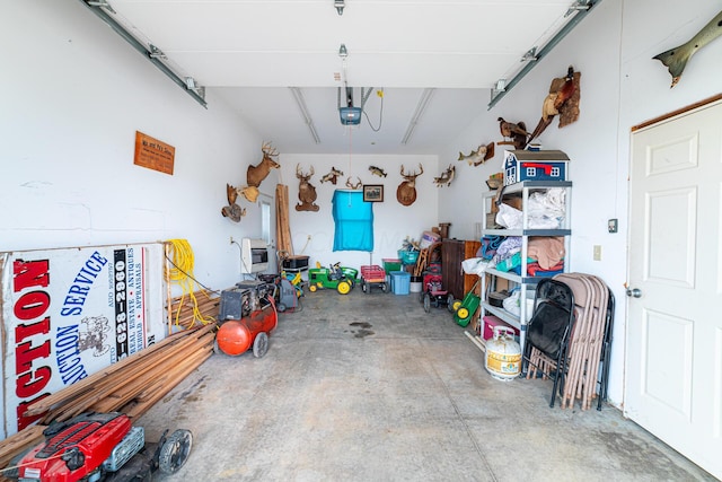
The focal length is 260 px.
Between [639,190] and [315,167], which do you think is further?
[315,167]

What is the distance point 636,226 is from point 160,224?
4143 millimetres

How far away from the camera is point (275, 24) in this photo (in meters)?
2.02

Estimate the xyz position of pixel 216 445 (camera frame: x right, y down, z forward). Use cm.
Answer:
(-94, 133, 171)

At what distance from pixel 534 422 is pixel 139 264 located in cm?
347

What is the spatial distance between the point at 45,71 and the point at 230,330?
2380mm

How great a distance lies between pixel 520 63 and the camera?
2498mm

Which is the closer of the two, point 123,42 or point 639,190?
point 639,190

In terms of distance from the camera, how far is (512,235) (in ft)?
8.82

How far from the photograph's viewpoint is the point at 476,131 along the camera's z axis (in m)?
4.55

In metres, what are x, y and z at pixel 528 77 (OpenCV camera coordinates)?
(1.97, -1.92, 3.09)

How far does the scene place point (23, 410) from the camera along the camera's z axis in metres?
1.56

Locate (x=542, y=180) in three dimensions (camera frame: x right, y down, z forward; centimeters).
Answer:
(171, -58, 249)

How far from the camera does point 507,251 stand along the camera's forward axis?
2.84 m

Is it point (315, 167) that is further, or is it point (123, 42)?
point (315, 167)

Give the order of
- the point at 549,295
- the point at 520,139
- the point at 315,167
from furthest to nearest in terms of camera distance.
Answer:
the point at 315,167 > the point at 520,139 > the point at 549,295

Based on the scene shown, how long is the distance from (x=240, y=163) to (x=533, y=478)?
198 inches

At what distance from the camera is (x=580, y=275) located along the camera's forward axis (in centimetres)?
219

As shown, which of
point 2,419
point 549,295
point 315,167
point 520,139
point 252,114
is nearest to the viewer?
point 2,419

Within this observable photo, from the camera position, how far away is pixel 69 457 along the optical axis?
1.09m

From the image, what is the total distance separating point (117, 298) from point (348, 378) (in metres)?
2.09

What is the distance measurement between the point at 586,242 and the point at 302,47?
119 inches

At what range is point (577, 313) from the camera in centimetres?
205
